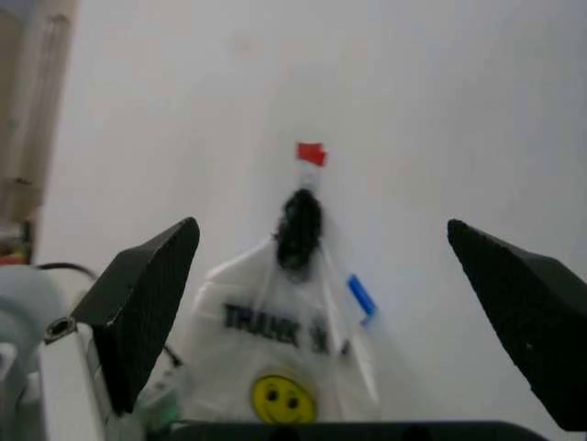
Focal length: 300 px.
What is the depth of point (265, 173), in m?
0.60
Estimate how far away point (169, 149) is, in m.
0.72
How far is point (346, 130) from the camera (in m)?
0.55
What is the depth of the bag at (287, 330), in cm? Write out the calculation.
True size ≈ 31.4 cm
Edge pixels: (189, 329), (364, 332)
Apparent size = √((364 - 189)² + (332 - 329)²) = 175 px
Depth = focal length · true size / apparent size = 300 · 31.4 / 175 = 53.8 cm
